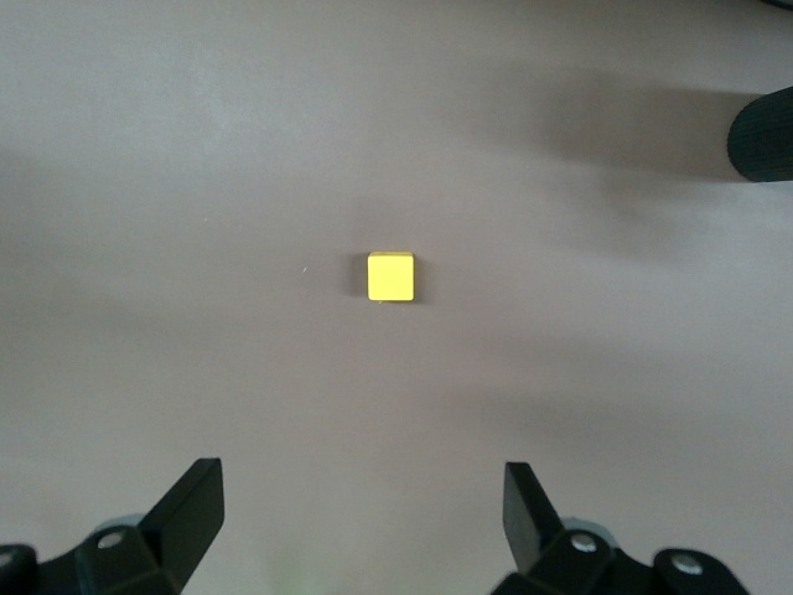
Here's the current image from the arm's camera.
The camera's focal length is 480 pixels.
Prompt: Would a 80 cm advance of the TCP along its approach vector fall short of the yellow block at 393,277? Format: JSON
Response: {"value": false}

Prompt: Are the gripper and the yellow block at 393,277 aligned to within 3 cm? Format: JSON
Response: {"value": false}

